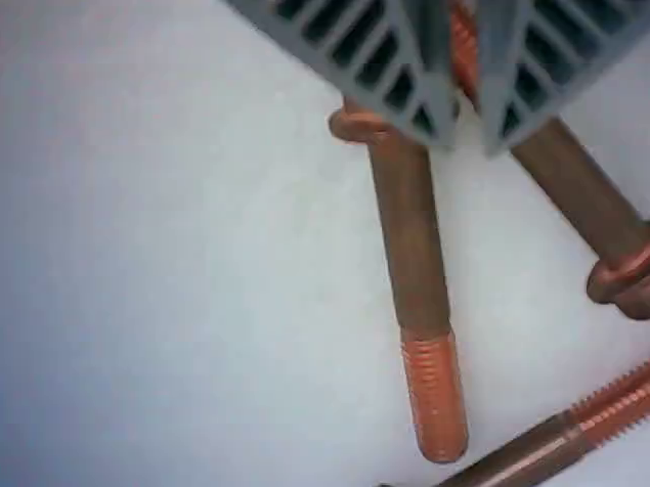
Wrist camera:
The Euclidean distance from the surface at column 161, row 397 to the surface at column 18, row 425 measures 4.3 centimeters.
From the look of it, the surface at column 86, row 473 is 13.6 centimeters from the camera.
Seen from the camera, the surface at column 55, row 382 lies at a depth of 14.2 centimeters.
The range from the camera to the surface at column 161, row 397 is 14.2 centimeters.
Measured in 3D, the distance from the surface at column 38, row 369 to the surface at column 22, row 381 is 0.6 centimeters.
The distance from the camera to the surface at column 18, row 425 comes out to 13.8 centimeters.
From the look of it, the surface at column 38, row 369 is 14.2 centimeters from the camera.
